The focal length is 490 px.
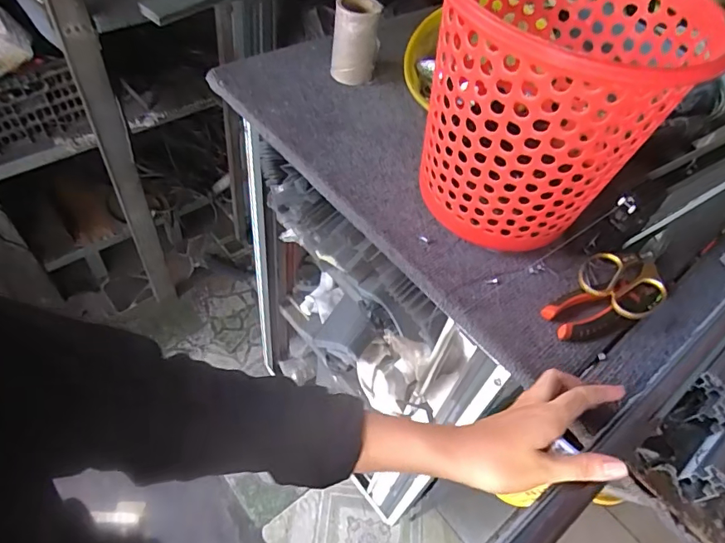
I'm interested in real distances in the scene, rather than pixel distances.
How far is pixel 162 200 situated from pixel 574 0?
1.347 meters

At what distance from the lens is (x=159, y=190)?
1563 mm

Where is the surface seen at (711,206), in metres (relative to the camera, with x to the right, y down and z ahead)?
(0.476, -0.089, 0.665)

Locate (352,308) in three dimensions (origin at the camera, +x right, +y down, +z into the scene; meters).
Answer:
(-0.019, 0.075, 0.990)

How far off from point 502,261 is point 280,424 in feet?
1.000

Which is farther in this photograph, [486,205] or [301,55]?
[301,55]

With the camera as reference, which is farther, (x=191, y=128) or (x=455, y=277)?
(x=191, y=128)

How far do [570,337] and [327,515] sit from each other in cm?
103.2

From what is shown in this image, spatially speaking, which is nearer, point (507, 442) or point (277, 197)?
point (507, 442)

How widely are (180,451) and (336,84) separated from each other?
1.753 feet

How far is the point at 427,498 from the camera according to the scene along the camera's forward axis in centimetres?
114.9

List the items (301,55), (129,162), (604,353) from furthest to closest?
(129,162)
(301,55)
(604,353)

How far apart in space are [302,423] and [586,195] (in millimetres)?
337

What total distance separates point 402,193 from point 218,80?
0.299m

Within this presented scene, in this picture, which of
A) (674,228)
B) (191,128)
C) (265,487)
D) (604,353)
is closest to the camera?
(604,353)

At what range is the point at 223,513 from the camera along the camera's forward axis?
127.5cm

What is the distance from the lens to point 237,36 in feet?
4.065

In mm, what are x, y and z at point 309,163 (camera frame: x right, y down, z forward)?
(-64, -131, 604)

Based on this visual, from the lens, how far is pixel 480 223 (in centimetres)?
51.2

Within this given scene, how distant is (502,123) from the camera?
0.409 m

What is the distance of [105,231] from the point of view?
1452mm

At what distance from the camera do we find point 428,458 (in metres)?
0.353

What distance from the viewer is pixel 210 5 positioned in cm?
99.0
